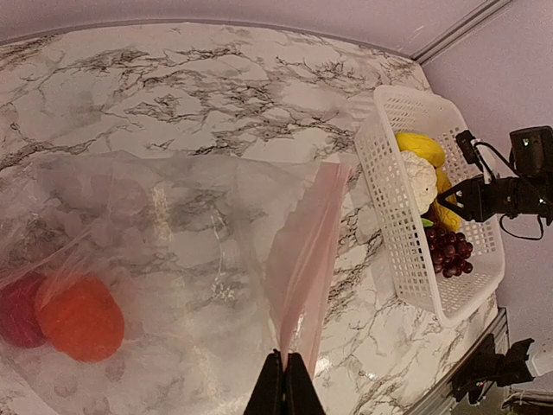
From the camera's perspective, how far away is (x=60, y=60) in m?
0.274

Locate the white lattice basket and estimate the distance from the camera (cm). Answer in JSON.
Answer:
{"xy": [390, 207], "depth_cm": 39.5}

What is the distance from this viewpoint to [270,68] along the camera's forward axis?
1.375ft

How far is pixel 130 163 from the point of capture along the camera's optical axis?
29.7cm

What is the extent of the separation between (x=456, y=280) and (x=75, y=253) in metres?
0.565

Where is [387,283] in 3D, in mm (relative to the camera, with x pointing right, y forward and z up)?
(163, 422, -108)

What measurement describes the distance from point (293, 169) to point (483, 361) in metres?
0.560

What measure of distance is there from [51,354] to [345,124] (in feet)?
1.687

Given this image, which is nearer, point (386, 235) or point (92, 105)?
point (92, 105)

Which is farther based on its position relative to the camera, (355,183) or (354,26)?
(354,26)

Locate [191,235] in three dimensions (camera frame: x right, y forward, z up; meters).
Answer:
(-0.100, 0.311, -0.025)

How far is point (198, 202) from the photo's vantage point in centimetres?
32.3

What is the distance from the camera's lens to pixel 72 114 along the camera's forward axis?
0.274 m

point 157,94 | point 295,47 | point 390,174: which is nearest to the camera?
point 157,94

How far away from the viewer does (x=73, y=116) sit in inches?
10.80

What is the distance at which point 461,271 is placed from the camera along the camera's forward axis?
1.466 feet

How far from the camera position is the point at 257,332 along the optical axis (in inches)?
12.49

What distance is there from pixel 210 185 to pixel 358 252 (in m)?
0.226
